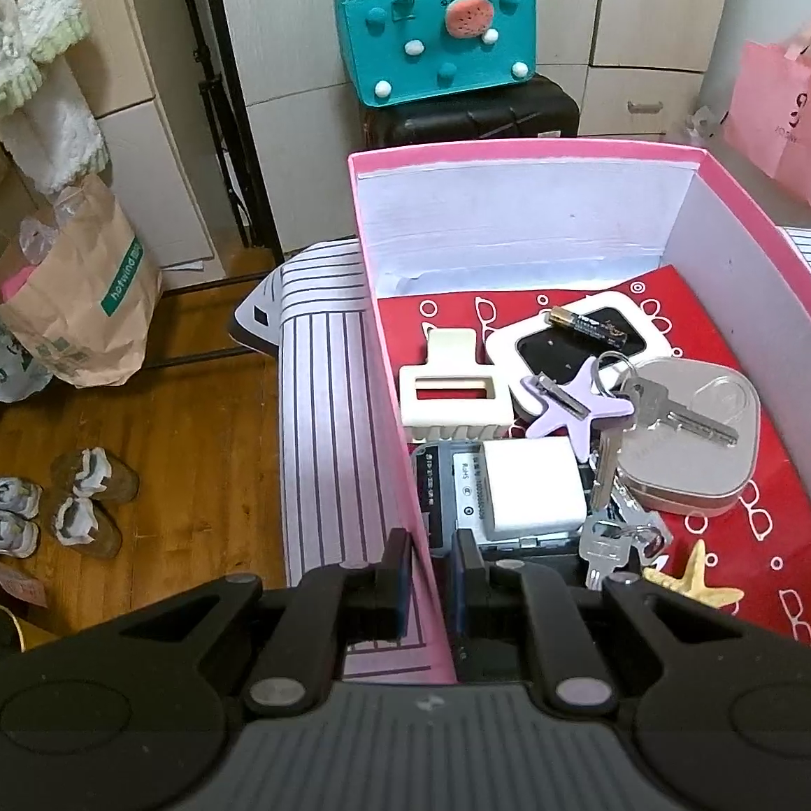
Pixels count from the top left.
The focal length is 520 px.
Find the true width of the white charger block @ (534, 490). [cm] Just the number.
4.2
